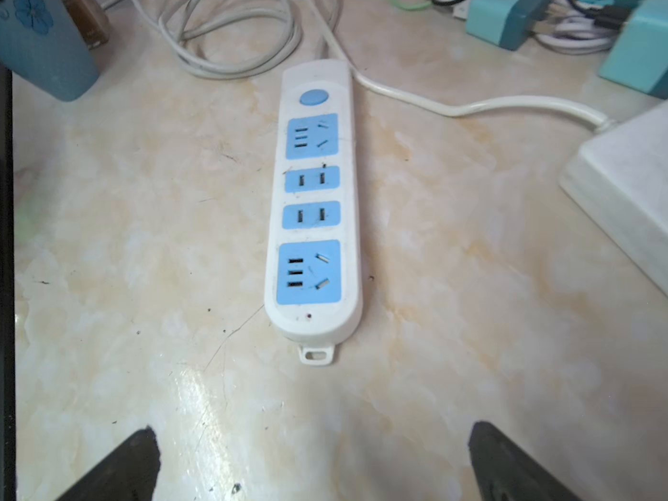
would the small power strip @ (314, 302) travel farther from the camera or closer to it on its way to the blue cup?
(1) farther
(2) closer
(1)
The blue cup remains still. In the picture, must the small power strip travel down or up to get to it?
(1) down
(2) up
(2)
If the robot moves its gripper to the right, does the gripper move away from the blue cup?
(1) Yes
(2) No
(1)
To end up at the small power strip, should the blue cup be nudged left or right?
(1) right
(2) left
(1)
